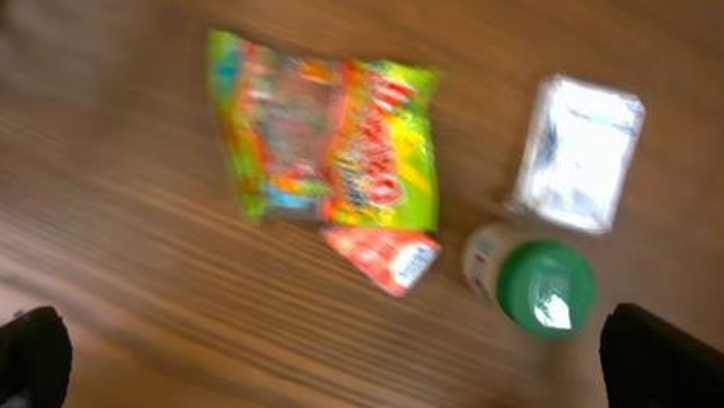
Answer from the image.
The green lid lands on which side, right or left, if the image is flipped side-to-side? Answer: Left.
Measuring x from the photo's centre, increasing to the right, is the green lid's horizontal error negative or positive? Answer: Positive.
